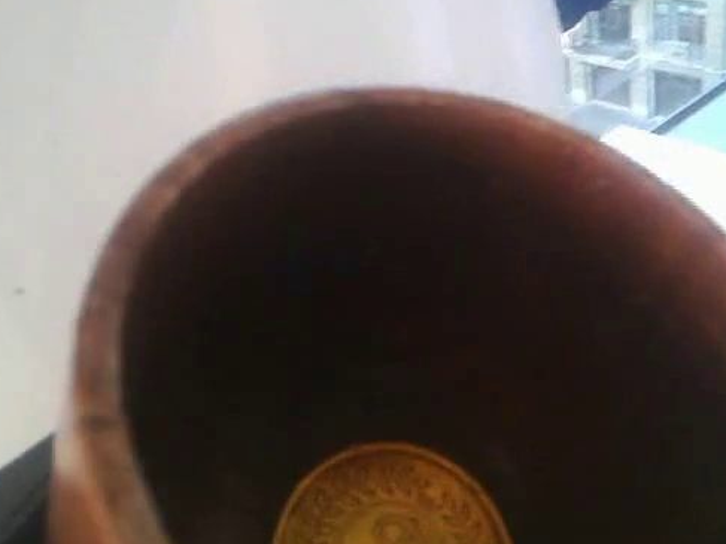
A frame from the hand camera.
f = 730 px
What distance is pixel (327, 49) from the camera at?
537 millimetres.
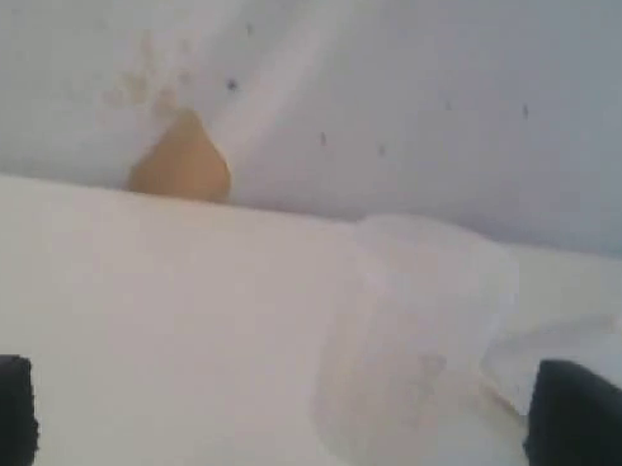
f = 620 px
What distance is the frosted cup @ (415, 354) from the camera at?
352 millimetres.
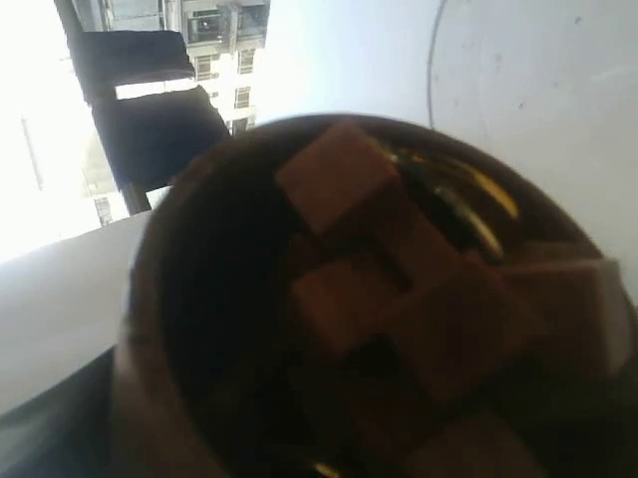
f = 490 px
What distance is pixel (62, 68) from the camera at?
2493 millimetres.
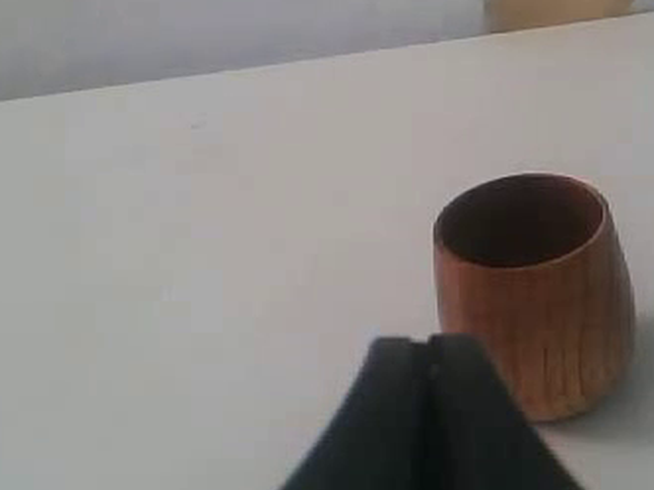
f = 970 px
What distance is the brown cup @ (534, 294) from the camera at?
322 millimetres.
